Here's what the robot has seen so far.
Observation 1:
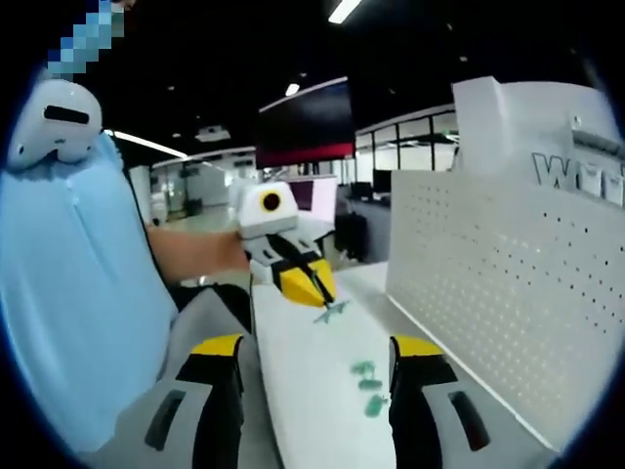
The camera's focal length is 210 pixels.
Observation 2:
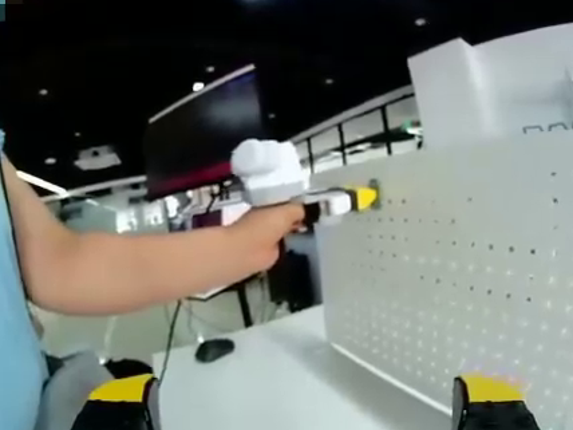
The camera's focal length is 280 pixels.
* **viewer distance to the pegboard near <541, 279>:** 18.6 centimetres
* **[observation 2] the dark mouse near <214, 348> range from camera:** 58.3 centimetres
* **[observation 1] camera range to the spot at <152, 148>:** 353.0 centimetres
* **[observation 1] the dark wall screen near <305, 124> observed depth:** 76.6 centimetres
